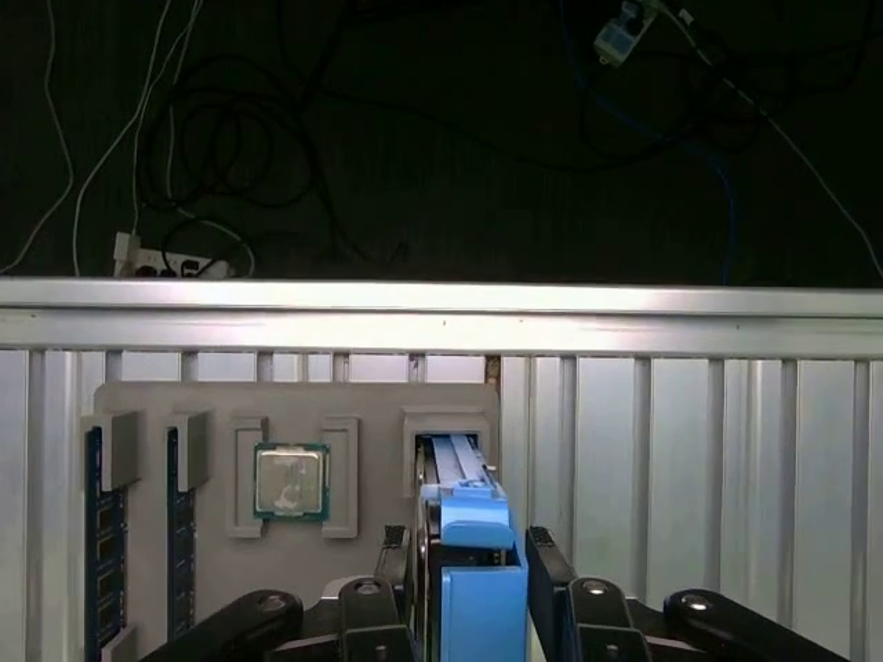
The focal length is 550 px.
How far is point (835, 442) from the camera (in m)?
0.291
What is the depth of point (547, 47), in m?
1.124
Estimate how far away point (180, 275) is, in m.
1.115
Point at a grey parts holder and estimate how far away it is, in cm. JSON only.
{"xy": [209, 415], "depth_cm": 27.4}
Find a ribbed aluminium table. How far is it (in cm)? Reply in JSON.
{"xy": [690, 470], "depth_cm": 28.9}
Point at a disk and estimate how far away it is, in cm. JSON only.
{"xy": [469, 581], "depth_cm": 12.7}
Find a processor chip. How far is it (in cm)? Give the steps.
Position in the image: (291, 483)
Endpoints: (255, 480), (328, 483)
Span in the image = √((328 - 255)² + (483 - 480)²) = 73 px
Physical span ≈ 3.6 cm
Distance from the camera = focal length · physical span / span in the image = 550 · 3.6 / 73 = 27.1 cm
